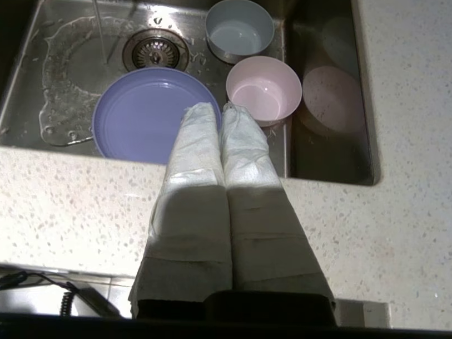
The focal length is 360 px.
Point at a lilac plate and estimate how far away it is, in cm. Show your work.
Position in the image: (144, 113)
Edges: (99, 150), (200, 81)
Apparent size = sqrt((200 - 99)^2 + (150 - 81)^2) = 122 px
Actual size: about 19.5 cm
Depth = focal length * actual size / apparent size = 360 * 19.5 / 122 = 57.5 cm
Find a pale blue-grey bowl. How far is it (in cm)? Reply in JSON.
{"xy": [239, 30], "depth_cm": 65.3}
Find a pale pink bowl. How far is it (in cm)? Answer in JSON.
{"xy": [264, 90], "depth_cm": 60.4}
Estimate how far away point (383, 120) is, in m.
0.355
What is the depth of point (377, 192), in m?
0.323
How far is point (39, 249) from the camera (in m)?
0.290
